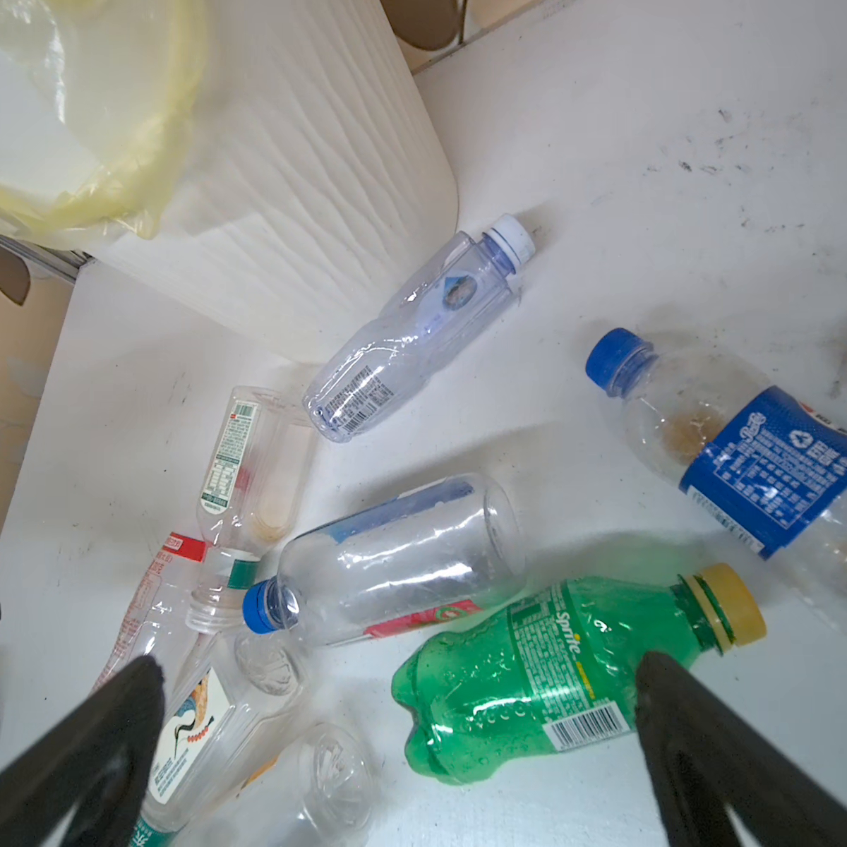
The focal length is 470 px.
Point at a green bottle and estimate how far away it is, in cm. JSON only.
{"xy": [522, 686], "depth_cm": 20.4}
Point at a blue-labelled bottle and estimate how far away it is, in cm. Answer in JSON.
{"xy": [457, 295], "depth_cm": 30.3}
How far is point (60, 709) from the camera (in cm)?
43.7
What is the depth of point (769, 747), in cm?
7.0
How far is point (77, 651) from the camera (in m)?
0.452
